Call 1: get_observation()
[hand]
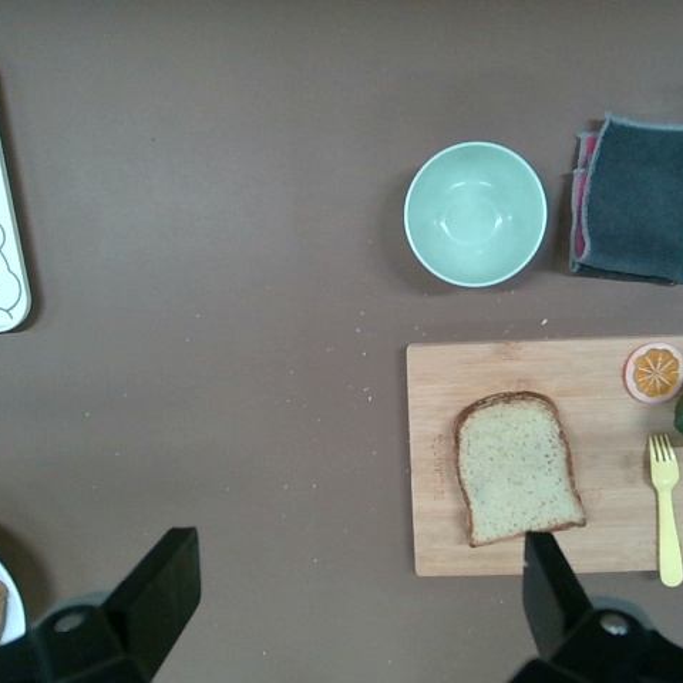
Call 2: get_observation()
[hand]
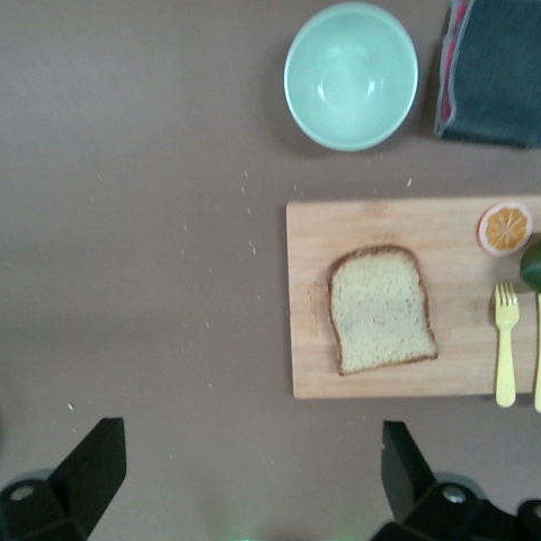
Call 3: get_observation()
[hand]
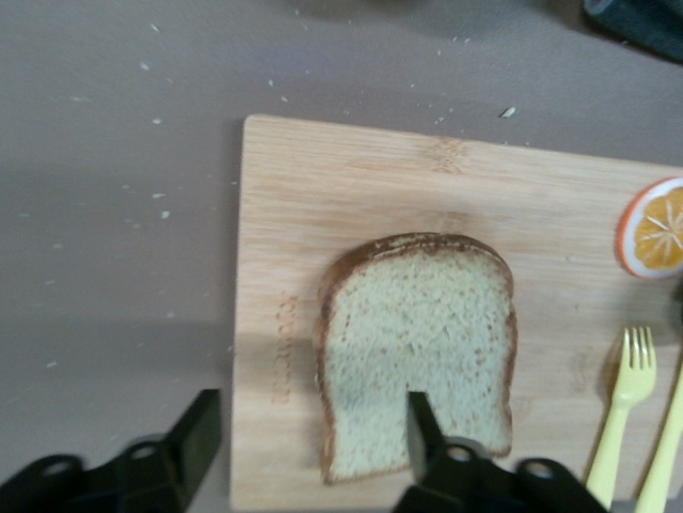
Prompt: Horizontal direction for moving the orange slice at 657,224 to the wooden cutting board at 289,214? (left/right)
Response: left

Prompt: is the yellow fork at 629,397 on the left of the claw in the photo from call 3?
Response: no

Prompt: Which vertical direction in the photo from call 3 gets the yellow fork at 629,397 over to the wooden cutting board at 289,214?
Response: up

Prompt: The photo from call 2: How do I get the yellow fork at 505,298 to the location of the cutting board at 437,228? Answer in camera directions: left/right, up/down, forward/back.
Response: 80 millimetres left, 75 millimetres up and 14 millimetres back

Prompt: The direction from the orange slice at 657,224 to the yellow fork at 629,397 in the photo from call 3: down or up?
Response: down

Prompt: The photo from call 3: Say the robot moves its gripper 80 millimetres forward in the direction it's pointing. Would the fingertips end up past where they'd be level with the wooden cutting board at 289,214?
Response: yes

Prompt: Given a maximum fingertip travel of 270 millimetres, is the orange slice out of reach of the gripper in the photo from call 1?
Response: yes

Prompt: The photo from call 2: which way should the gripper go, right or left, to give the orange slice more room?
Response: left

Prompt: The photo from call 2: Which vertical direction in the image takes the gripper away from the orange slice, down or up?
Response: down

